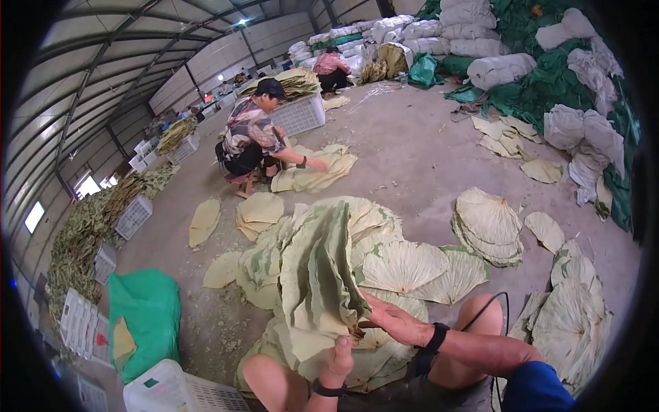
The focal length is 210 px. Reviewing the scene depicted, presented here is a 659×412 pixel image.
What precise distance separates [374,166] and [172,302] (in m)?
1.61

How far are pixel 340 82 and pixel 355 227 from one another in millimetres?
2385

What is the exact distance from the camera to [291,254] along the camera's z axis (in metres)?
0.24

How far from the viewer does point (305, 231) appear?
276 mm

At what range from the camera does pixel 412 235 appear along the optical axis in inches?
35.86

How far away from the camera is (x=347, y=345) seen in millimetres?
253

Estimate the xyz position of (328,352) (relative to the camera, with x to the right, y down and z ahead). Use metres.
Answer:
(0.005, 0.265, 0.284)

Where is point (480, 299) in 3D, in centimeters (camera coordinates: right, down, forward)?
(30.8, 20.7, 29.8)

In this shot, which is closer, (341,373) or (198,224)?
(341,373)

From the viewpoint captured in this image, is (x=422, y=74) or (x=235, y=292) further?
(x=422, y=74)

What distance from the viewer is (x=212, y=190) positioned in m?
1.94

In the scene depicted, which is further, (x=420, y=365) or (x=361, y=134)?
(x=361, y=134)

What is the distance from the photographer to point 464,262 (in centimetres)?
71.4

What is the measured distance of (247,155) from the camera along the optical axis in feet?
4.79

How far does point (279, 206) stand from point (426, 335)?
1.28m

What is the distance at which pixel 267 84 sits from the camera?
3.998 feet

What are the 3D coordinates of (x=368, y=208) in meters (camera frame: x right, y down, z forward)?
(0.214, 0.066, 1.048)

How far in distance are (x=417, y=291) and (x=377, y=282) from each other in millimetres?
171

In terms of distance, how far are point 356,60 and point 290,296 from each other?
4.08 metres

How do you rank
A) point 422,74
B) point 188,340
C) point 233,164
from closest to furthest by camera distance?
point 188,340, point 233,164, point 422,74

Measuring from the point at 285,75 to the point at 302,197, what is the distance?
115.3cm

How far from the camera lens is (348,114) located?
6.887ft

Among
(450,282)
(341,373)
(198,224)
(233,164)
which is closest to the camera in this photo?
(341,373)
